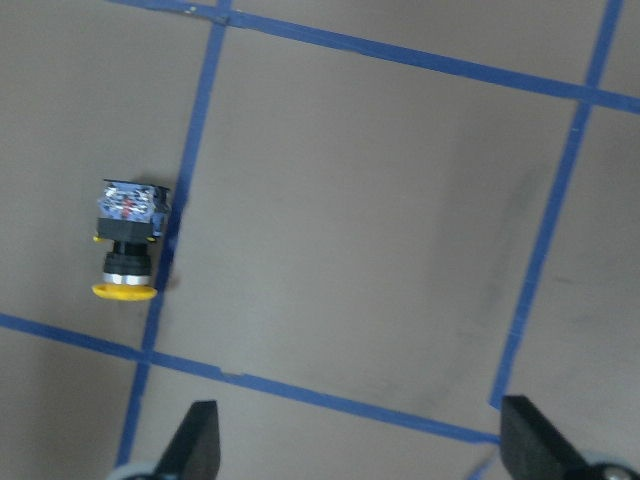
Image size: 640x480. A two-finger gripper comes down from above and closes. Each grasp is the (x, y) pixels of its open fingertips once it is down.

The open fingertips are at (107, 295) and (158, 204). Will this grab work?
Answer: No

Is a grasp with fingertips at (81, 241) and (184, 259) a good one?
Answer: Yes

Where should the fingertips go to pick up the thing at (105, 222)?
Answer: [[94, 231], [180, 243]]

